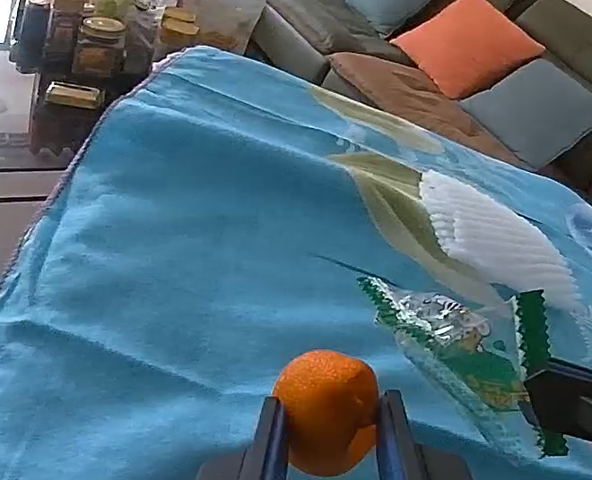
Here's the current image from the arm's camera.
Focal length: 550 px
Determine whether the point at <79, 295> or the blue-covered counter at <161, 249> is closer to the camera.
the point at <79, 295>
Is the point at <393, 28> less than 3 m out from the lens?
yes
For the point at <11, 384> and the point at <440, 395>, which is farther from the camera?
the point at <440, 395>
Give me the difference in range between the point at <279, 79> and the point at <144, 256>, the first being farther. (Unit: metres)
0.192 m
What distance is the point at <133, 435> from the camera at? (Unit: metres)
0.152 m
